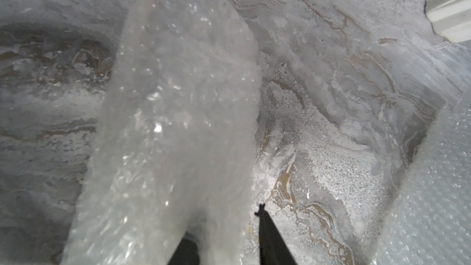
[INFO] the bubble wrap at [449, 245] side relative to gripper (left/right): right
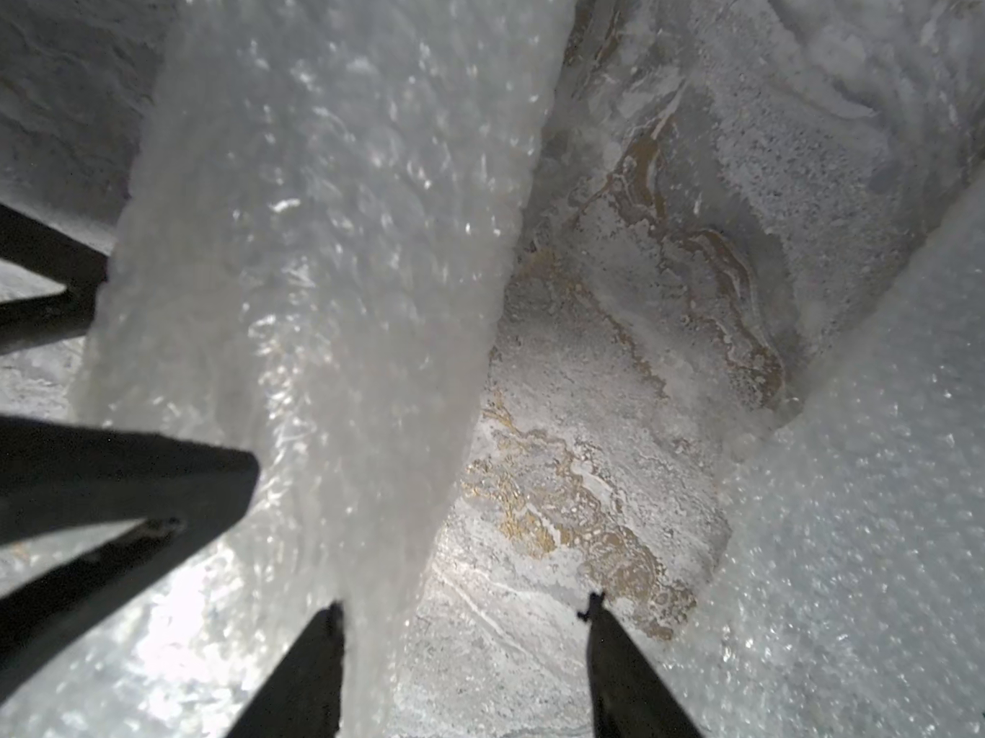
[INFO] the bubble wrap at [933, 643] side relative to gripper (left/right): right
